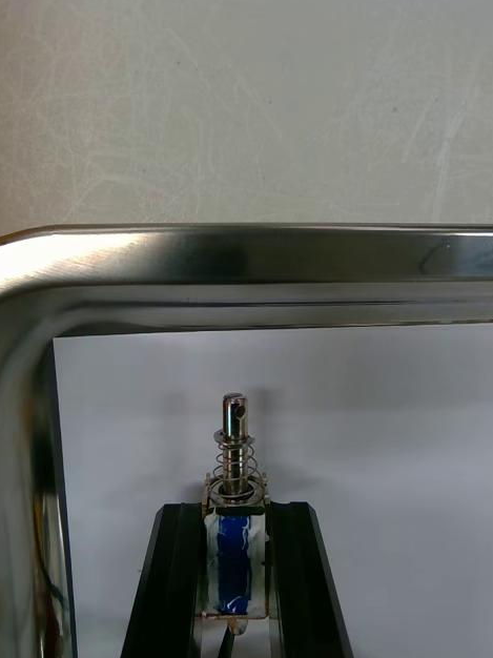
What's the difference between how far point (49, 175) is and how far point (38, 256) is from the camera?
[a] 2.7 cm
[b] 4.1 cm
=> [a]
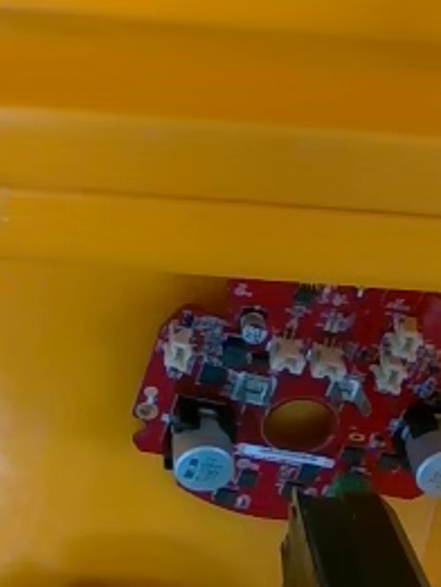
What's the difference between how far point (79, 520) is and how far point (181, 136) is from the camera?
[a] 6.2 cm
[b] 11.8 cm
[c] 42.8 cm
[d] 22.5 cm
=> [b]
